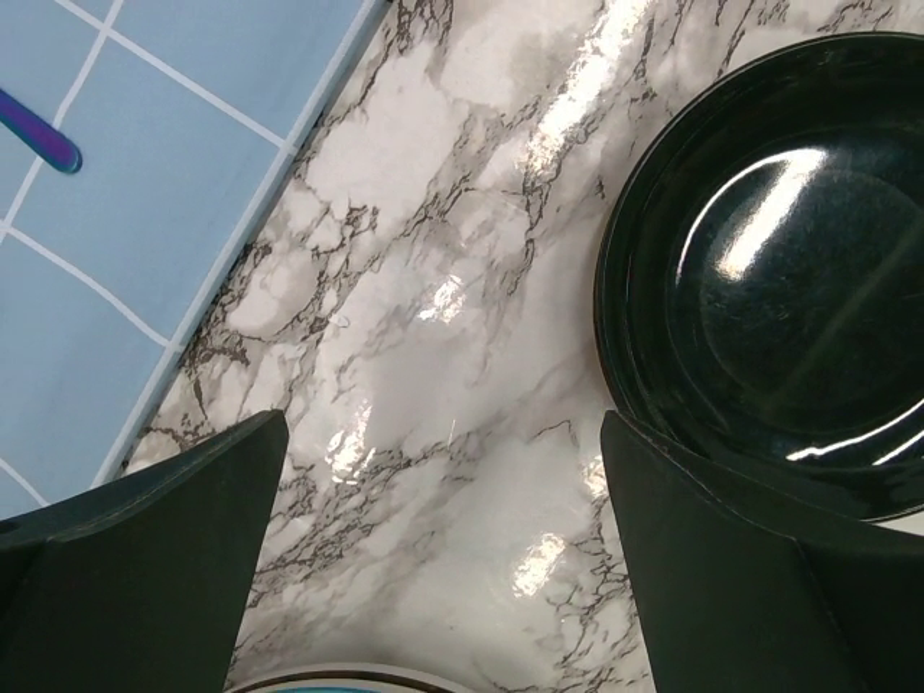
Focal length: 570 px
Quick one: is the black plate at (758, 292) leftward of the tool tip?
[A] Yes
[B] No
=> B
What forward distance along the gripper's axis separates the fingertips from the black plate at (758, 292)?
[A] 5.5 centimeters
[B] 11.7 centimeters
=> A
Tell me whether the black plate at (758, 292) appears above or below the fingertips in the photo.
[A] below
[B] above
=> B
